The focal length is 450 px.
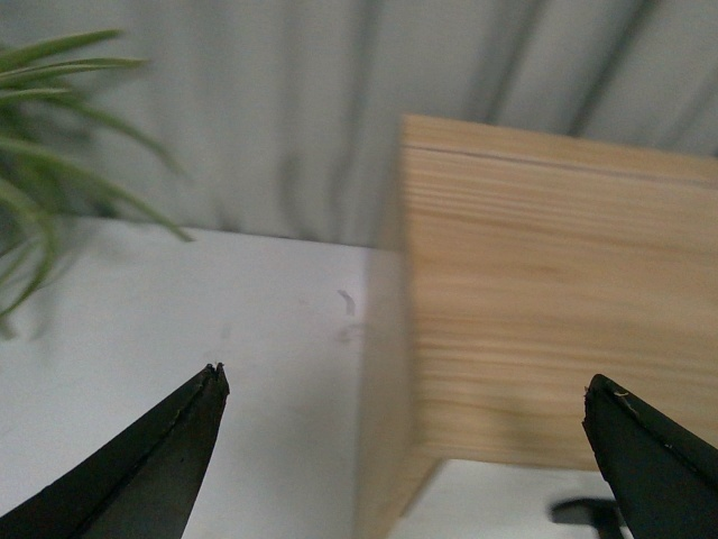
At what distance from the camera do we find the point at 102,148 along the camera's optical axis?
0.43m

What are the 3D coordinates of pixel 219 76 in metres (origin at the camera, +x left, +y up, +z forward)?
(0.121, 0.173, 0.387)

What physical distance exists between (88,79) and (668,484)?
464 mm

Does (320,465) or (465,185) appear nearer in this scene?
(465,185)

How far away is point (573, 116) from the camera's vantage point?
39.7 centimetres

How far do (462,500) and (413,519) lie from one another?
1.37 inches

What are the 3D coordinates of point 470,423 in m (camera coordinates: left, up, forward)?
(-0.041, -0.054, 0.164)

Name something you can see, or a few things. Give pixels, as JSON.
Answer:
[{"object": "black handle", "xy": [583, 513]}]

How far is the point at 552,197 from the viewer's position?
0.28 metres

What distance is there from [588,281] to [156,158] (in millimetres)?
405

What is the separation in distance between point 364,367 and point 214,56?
295 millimetres

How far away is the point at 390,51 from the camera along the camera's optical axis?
35.4 centimetres

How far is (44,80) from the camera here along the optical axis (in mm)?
368

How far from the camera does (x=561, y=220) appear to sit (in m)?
0.26

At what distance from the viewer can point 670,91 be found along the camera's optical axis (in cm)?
35.5

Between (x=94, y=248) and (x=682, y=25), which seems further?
(x=94, y=248)

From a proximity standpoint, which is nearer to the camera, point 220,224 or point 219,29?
point 219,29

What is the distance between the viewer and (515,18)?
34.0 centimetres
